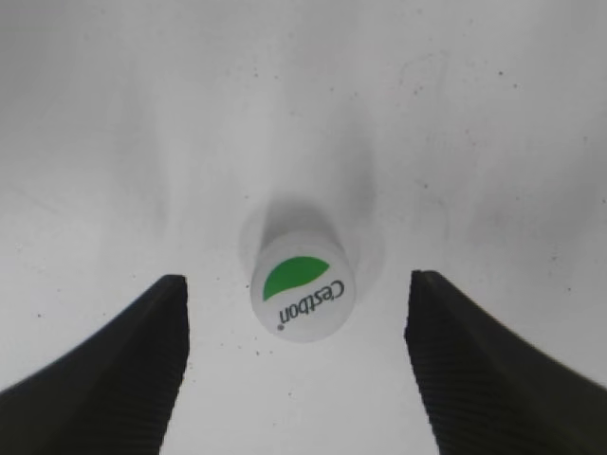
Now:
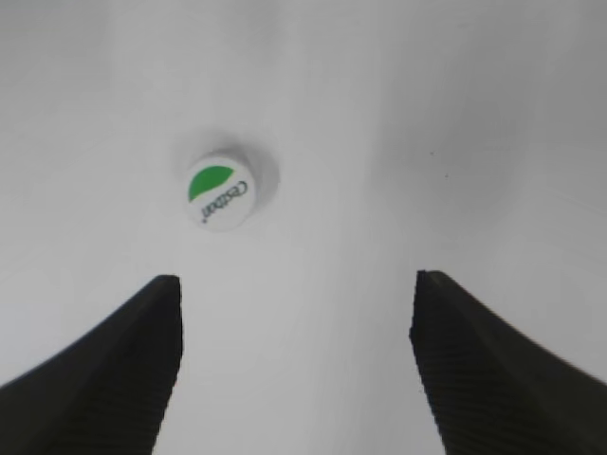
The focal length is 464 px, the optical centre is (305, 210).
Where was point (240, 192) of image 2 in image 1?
[333, 295]
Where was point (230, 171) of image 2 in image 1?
[324, 265]
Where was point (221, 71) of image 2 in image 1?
[326, 129]
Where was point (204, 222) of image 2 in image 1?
[280, 328]
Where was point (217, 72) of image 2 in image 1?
[320, 129]
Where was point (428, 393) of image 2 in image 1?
on the gripper
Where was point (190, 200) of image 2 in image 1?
[264, 298]
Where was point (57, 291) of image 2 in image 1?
hidden
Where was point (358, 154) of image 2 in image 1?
[491, 253]
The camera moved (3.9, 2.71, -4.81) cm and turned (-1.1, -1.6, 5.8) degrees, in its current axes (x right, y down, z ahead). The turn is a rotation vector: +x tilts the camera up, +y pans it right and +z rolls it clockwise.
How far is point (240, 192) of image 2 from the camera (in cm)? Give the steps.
In image 1: (333, 295)
Lens distortion: small
With the camera's turn undone = (333, 295) rotated by (1.1, 1.6, -5.8) degrees = (354, 282)
Disparity in x = 354 - 240 = 114 px
Pixels from centre = 354 - 305 = 49 px
Depth = (focal length × move right - pixels from centre × move ahead) / disparity = (464 × 3.9 - 49 × (-4.81)) / 114 = (1809.6 - (-235.69)) / 114 = 2045.29 / 114 = 17.9 cm
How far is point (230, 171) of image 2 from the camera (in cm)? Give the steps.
In image 1: (324, 265)
Lens distortion: small
With the camera's turn undone = (324, 265) rotated by (1.1, 1.6, -5.8) degrees = (342, 253)
Disparity in x = 342 - 230 = 112 px
Pixels from centre = 342 - 305 = 37 px
Depth = (focal length × move right - pixels from centre × move ahead) / disparity = (464 × 3.9 - 37 × (-4.81)) / 112 = (1809.6 - (-177.97)) / 112 = 1987.57 / 112 = 17.7 cm
